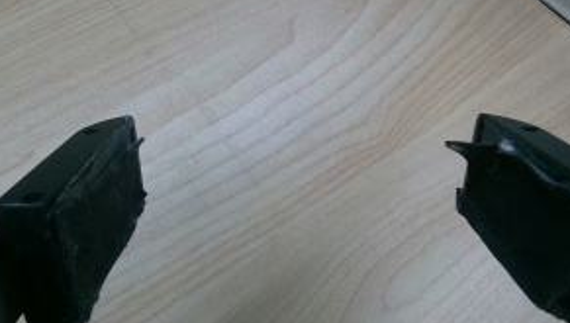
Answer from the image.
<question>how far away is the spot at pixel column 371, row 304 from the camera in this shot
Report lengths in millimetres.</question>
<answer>The distance between the lens and the spot at pixel column 371, row 304 is 160 mm.</answer>
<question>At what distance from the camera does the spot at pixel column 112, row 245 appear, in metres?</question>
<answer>The distance from the camera to the spot at pixel column 112, row 245 is 0.090 m.</answer>
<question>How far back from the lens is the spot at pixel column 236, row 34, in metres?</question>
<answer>The spot at pixel column 236, row 34 sits 0.204 m from the camera.</answer>
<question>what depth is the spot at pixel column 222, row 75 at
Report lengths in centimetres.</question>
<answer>Measured from the camera, the spot at pixel column 222, row 75 is 19.4 cm away.</answer>
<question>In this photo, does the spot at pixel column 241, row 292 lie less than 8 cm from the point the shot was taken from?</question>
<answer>no</answer>
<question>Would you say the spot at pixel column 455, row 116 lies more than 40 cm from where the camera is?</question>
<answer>no</answer>
